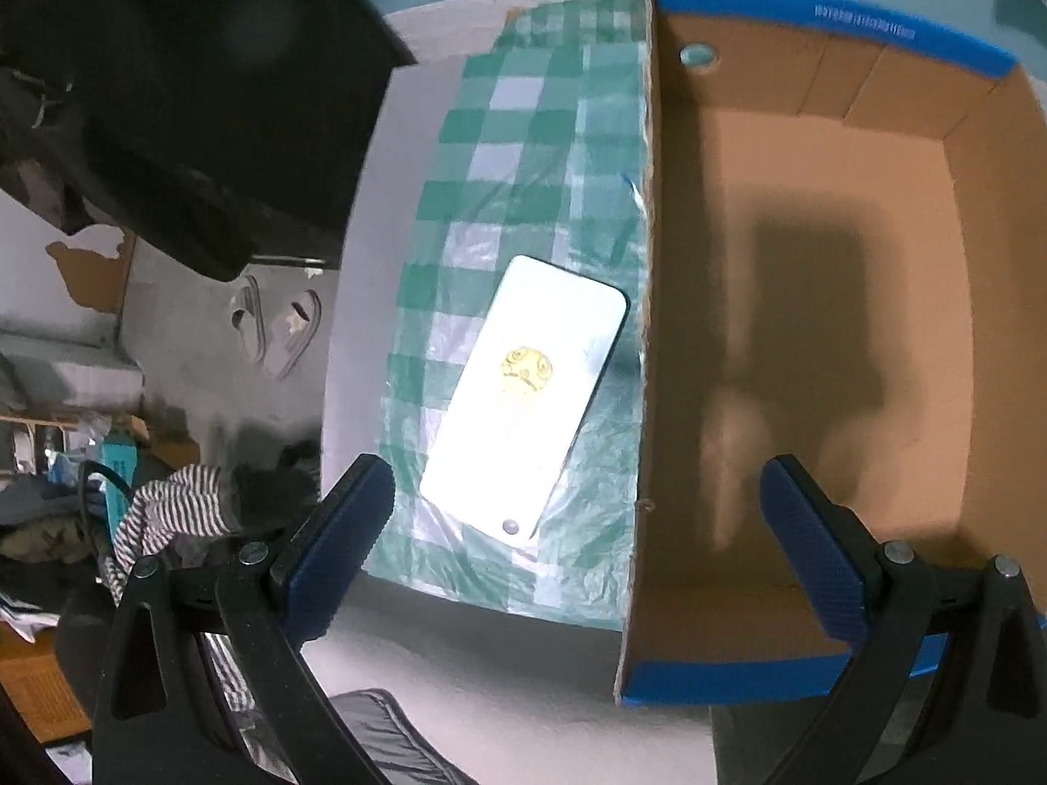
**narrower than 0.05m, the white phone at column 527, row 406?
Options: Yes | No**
No

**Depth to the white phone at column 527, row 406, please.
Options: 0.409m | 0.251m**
0.251m

